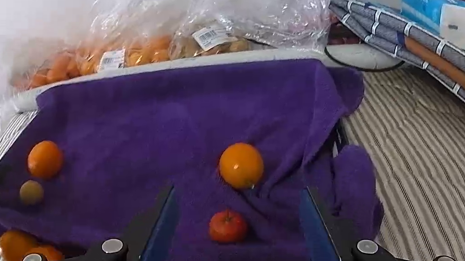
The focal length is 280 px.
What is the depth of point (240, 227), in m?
0.17
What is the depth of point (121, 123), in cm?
29.7
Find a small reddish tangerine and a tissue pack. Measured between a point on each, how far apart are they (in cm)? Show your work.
Small reddish tangerine: at (228, 227), depth ≈ 16.3 cm
Tissue pack: at (446, 17), depth ≈ 26.4 cm
Difference in the image plane ≈ 32.9 cm
Depth difference = 26.4 − 16.3 = 10.1 cm
Straight-line distance = √(difference in the image plane² + depth difference²) = √(32.9² + 10.1²) = 34.4 cm
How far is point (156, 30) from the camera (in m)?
0.41
